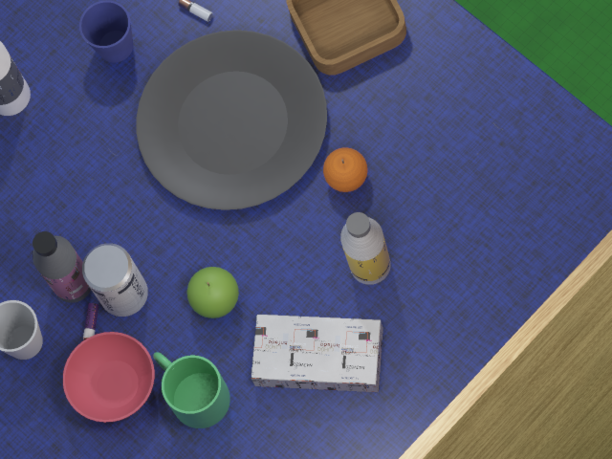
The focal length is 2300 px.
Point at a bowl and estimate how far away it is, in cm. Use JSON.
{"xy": [108, 377], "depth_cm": 306.1}
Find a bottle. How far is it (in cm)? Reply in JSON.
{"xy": [59, 267], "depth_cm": 298.2}
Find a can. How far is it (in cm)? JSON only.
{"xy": [115, 279], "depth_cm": 297.8}
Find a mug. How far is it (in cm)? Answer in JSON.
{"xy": [194, 390], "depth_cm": 304.0}
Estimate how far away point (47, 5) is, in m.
3.25
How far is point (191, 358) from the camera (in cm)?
297.9
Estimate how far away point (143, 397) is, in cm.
302.7
